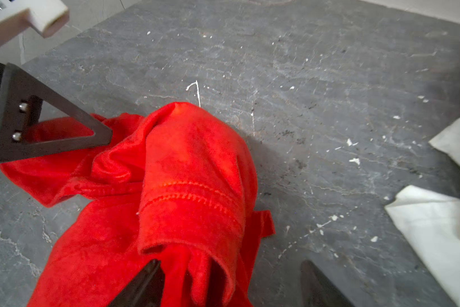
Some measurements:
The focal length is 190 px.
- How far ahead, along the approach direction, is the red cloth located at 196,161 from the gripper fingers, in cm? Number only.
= 4.3
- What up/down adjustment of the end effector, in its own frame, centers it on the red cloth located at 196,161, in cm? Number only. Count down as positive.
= -3.3
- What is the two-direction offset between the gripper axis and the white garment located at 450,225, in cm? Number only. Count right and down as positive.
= (19.6, 3.8)
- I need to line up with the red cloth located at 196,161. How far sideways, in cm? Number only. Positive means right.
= -2.1
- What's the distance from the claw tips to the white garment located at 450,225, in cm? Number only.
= 20.9
